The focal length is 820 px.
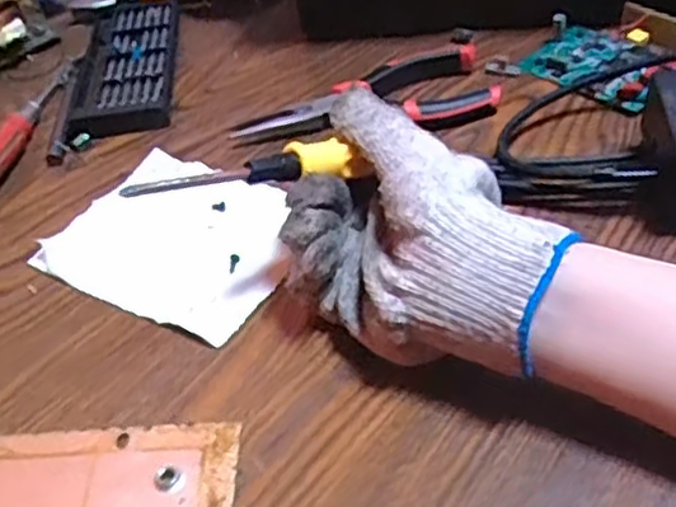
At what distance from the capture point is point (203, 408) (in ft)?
1.16

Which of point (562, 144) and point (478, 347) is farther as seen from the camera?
point (562, 144)

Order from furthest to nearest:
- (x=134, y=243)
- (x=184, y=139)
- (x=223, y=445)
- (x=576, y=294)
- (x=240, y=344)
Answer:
(x=184, y=139) → (x=134, y=243) → (x=240, y=344) → (x=223, y=445) → (x=576, y=294)

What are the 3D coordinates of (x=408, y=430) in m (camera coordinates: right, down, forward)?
(0.029, 0.072, 0.337)

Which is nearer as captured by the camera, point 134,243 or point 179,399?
point 179,399

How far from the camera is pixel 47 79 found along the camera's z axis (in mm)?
587

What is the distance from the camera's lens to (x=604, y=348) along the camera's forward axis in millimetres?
297

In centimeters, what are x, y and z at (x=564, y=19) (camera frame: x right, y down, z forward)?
(14.6, -15.1, 52.8)

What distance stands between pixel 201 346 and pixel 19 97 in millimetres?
307

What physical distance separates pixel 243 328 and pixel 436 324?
10.4cm

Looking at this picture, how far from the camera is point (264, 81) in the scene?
1.778ft

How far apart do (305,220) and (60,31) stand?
364mm

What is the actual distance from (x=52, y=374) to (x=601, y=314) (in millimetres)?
242

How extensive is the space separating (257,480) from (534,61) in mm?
324

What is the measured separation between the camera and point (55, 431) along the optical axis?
0.35 meters

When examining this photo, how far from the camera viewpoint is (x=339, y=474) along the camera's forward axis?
1.065ft

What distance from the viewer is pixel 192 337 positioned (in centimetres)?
38.2

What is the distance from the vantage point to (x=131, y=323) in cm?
39.6

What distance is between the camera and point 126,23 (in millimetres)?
593

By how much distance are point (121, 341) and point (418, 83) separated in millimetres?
247

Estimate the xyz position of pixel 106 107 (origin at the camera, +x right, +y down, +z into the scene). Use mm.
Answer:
(-146, -92, 514)

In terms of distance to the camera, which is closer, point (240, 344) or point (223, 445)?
point (223, 445)

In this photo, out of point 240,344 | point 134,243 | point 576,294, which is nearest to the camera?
point 576,294
